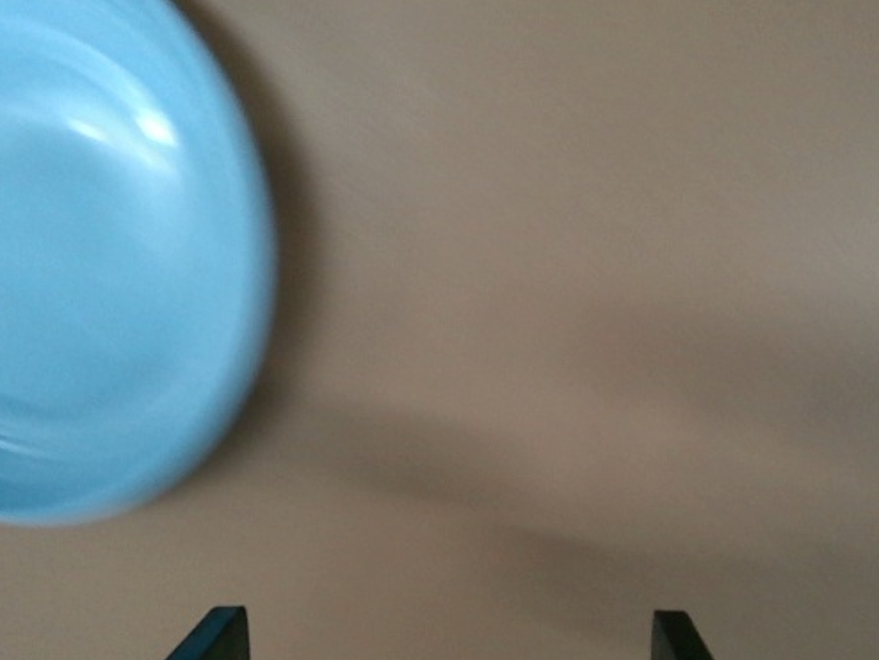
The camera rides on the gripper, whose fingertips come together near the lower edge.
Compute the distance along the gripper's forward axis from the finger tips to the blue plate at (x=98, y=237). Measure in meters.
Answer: 0.075 m.
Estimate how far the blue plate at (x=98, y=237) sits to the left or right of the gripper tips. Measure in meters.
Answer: 0.122 m to the left.
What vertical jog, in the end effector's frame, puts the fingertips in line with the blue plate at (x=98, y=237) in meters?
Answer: 0.107 m up.
